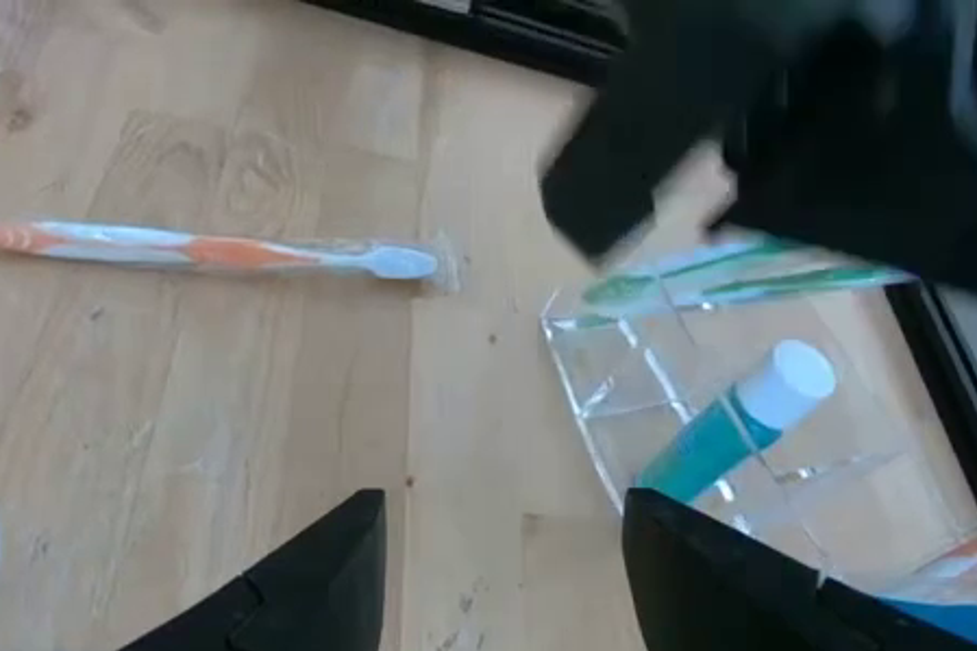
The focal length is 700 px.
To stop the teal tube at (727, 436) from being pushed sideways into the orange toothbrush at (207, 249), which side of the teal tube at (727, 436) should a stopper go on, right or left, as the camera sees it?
left
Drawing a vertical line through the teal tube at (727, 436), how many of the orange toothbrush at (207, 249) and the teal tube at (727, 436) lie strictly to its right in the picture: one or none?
none
